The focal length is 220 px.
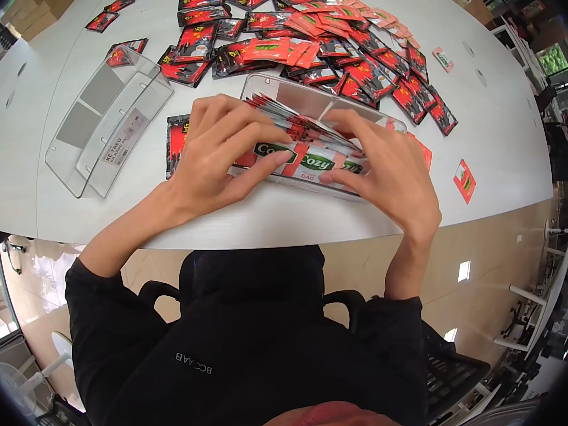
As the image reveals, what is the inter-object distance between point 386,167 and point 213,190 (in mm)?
162

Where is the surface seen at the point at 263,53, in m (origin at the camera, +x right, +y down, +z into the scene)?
(-0.028, -0.230, 0.253)

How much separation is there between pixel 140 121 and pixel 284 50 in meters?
0.233

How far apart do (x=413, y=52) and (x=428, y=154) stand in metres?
0.234

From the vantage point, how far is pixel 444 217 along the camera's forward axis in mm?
354

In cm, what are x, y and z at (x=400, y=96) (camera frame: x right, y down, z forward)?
(21.7, -20.9, 31.8)

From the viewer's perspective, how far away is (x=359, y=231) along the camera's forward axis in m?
0.312

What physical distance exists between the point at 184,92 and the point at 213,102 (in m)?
0.166

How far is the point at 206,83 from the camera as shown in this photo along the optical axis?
0.900 feet

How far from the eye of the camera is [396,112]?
0.323 metres

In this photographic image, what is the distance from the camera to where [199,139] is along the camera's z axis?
0.164m

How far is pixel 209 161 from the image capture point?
16.3 centimetres

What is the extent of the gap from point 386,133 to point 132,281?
1206 mm

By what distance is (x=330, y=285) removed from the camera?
114.8cm

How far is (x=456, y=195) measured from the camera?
0.352 metres

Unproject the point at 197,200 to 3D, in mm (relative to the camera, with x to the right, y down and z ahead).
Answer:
(-83, -11, 198)

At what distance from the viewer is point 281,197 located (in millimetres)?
293

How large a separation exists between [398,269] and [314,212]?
6.16 inches
